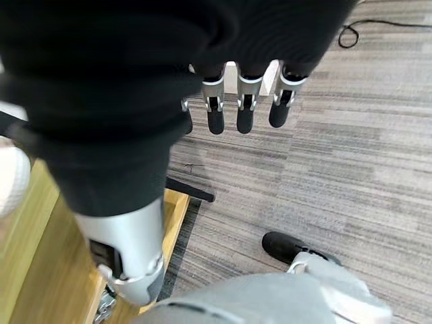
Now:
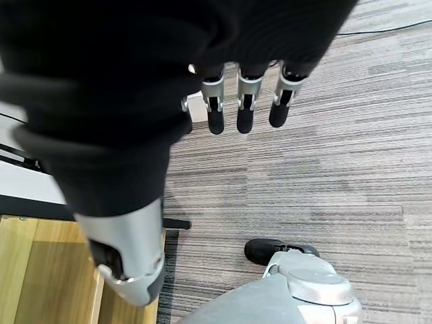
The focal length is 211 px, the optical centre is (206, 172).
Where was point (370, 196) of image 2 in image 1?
[421, 225]
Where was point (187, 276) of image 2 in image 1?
[199, 246]
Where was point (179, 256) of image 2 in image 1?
[196, 225]
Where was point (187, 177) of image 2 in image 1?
[221, 150]
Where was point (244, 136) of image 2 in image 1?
[292, 121]
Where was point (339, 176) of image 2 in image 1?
[391, 193]
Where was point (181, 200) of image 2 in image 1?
[209, 172]
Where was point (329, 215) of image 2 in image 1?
[366, 231]
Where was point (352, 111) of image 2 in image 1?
[429, 123]
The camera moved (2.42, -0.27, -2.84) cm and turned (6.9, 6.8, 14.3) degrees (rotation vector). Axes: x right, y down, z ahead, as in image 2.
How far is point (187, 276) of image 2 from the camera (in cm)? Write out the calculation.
In image 1: (199, 246)
Lens distortion: small
Corrected for the turn = (199, 246) rotated by (-6.9, -6.8, -14.3) degrees = (196, 279)
Disparity in x = 196 - 187 = 9 px, too small to triangulate
Depth by eye: about 62.5 cm
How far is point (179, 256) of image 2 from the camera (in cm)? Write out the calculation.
In image 1: (196, 225)
Lens distortion: small
Corrected for the turn = (196, 225) rotated by (-6.9, -6.8, -14.3) degrees = (187, 257)
Disparity in x = 187 - 179 = 8 px, too small to triangulate
Depth by eye: about 65.1 cm
